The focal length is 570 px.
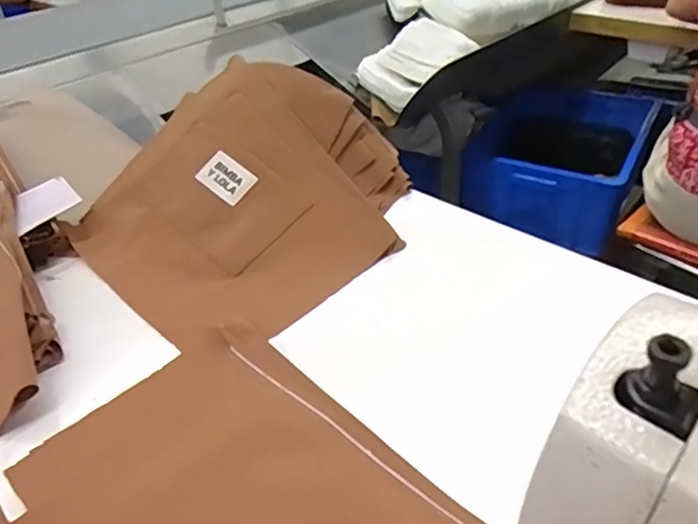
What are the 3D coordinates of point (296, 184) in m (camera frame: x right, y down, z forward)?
(-0.054, -0.080, 0.593)

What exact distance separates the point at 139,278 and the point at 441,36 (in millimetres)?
762

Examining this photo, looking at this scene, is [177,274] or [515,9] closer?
[177,274]

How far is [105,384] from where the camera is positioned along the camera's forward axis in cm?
45.5

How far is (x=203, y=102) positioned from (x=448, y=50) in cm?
55.6

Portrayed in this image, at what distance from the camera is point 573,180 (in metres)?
1.24

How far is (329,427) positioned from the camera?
1.346 ft

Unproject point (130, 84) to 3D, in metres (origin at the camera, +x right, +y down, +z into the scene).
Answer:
(-0.381, -0.308, 0.997)

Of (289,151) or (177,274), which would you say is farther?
(289,151)

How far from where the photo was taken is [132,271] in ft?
1.87

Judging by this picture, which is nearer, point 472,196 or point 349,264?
point 349,264

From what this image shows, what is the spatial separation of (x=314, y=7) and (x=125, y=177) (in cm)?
70.0

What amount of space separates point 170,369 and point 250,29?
836 mm

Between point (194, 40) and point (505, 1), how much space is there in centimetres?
59.9

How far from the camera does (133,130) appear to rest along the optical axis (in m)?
0.94

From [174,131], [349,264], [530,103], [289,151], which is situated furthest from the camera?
[530,103]

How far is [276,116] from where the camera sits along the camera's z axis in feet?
2.03

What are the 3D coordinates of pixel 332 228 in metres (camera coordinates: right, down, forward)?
(-0.016, -0.034, 0.577)

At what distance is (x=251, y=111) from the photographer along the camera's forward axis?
0.62m

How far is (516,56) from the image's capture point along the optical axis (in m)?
1.30

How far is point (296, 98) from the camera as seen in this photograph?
64.0 centimetres

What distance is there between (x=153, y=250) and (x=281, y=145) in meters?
0.17

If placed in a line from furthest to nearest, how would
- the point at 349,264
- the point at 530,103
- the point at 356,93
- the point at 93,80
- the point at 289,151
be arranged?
the point at 530,103
the point at 356,93
the point at 93,80
the point at 289,151
the point at 349,264
